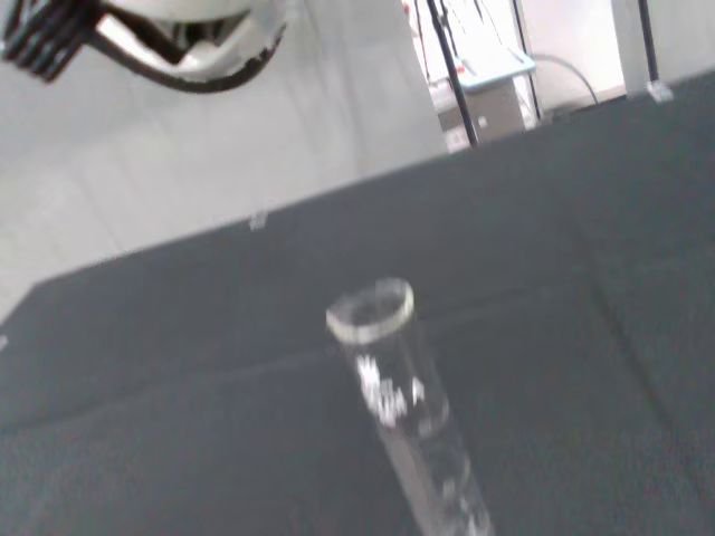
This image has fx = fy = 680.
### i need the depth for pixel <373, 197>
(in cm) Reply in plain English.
Roughly 81.1 cm from the viewpoint.

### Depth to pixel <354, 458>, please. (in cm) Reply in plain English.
Pixel <354, 458> sits about 45.6 cm away.

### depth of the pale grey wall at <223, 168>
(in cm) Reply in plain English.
Roughly 173.5 cm from the viewpoint.

